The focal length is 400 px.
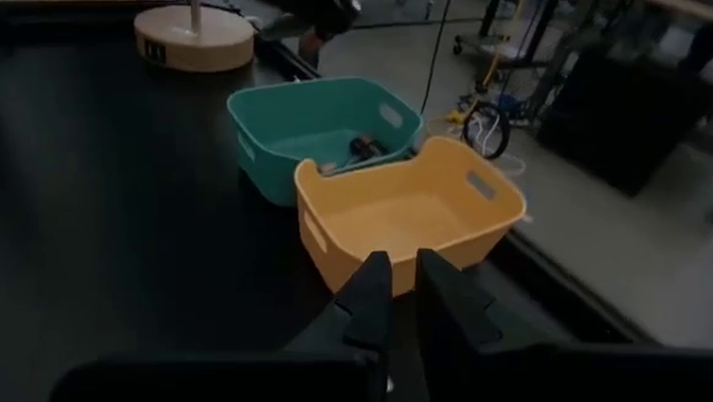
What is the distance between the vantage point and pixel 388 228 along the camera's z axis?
0.324 metres

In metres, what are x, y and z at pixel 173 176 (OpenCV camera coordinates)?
(-0.152, -0.020, 0.331)

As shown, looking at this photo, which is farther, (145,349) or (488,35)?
(488,35)

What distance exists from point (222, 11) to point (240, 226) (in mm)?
372

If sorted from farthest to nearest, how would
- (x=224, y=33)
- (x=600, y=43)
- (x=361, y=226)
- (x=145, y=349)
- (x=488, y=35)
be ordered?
1. (x=488, y=35)
2. (x=600, y=43)
3. (x=224, y=33)
4. (x=361, y=226)
5. (x=145, y=349)

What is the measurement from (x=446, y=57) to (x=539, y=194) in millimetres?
1516

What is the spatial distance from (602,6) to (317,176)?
2.625 metres

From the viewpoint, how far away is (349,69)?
2.535 m

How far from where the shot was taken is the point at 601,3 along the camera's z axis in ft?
7.279

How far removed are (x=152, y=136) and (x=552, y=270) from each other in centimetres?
35.9

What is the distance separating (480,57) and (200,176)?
10.292 ft

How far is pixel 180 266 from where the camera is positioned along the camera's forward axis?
26.6 cm

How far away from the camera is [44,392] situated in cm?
19.7

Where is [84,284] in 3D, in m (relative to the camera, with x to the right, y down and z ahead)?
(-0.168, 0.051, 0.244)

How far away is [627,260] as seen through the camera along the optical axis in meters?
1.658

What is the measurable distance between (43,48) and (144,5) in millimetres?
165

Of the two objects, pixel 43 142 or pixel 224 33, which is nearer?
pixel 43 142

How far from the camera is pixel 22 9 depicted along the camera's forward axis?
479mm

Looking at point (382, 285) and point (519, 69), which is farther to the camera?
point (519, 69)

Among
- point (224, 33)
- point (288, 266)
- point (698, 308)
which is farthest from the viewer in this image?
point (698, 308)

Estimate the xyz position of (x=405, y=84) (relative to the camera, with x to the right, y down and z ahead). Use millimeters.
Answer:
(310, -733, 2518)

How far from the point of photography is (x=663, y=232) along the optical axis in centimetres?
185.3

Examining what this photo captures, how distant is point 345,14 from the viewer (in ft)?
0.858
